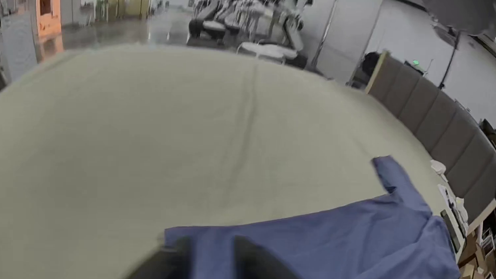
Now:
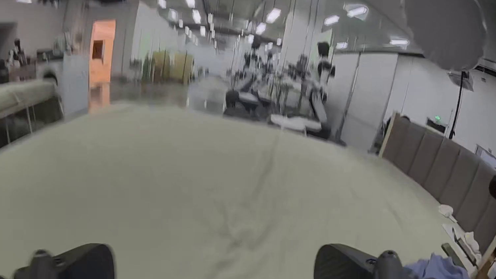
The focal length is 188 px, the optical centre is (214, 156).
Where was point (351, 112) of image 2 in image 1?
[328, 42]
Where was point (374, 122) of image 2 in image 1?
[354, 56]
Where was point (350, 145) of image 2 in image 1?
[327, 76]
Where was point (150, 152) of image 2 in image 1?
[78, 115]
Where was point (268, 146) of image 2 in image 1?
[245, 80]
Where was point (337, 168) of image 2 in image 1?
[331, 108]
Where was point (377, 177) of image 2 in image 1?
[372, 120]
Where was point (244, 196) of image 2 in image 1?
[221, 172]
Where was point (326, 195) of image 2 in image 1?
[331, 151]
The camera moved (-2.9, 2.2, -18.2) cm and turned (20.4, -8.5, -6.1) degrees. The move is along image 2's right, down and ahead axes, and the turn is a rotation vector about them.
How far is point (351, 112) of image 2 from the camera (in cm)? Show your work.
Match in image 1: (328, 42)
Lens distortion: too large to triangulate
Depth ~ 284.5 cm
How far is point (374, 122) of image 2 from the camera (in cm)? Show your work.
Match in image 1: (354, 56)
Lens distortion: too large to triangulate
Depth ~ 221.4 cm
